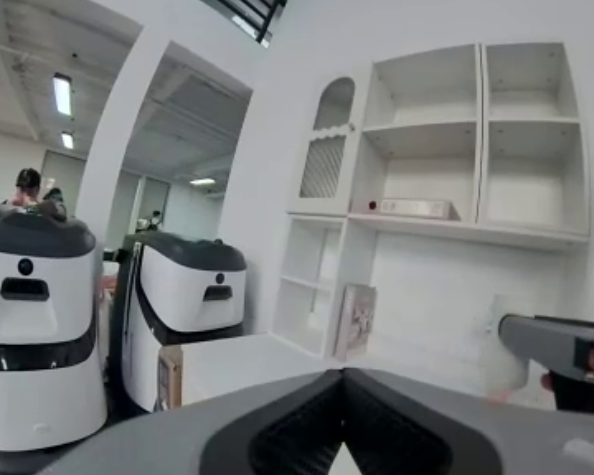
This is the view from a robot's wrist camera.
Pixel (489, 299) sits 0.664 meters from the camera.
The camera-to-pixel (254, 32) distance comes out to 2.115 meters.
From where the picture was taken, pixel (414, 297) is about 0.856 meters away.
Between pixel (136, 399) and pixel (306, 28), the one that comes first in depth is pixel (136, 399).
